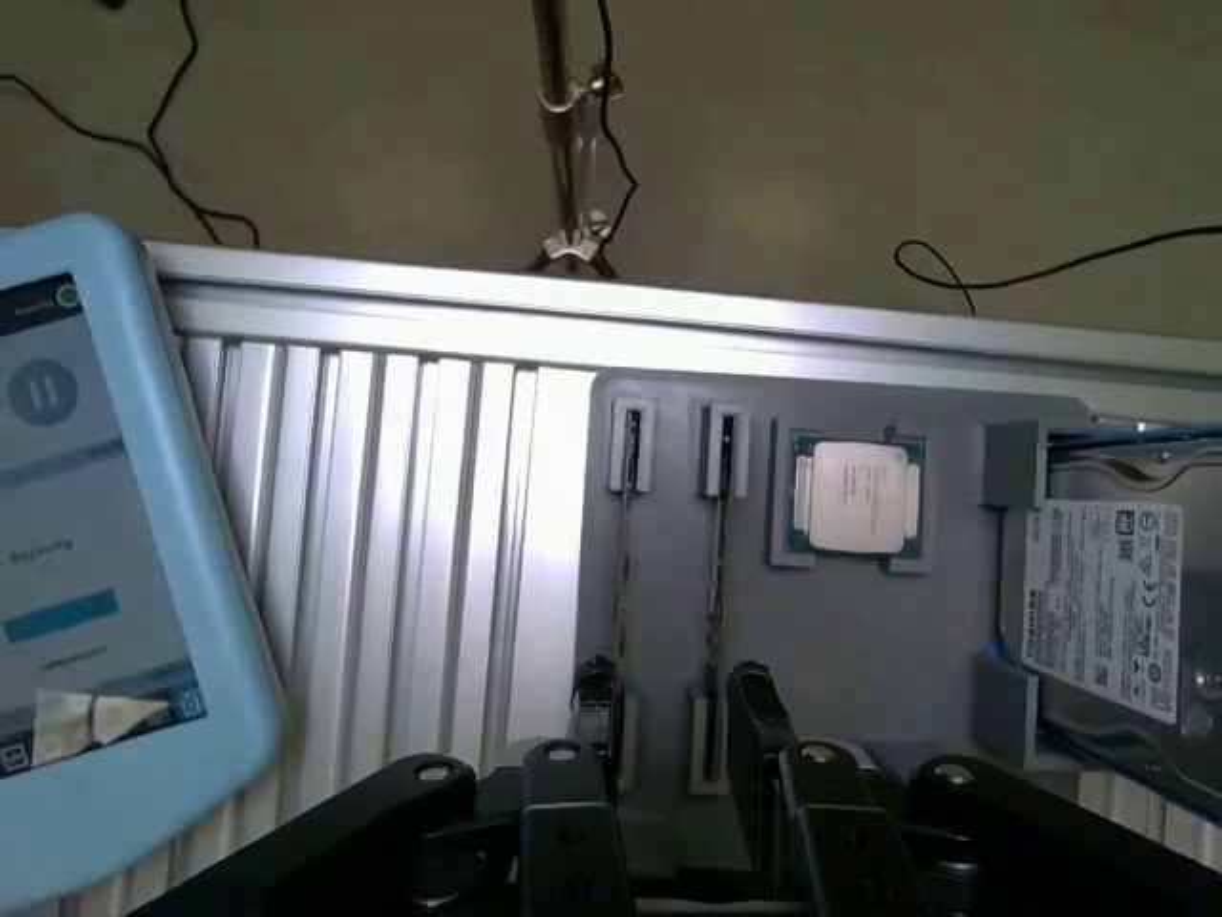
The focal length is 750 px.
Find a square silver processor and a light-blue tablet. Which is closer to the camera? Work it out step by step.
Square silver processor: pixel (852, 495), depth ≈ 28.8 cm
Light-blue tablet: pixel (94, 554), depth ≈ 26.2 cm
Comparison: 26.2 < 28.8
Closer: light-blue tablet
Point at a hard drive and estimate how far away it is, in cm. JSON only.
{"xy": [1127, 604], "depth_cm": 22.6}
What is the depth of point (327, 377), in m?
0.307
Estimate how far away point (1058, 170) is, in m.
1.172
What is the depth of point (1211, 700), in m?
0.194
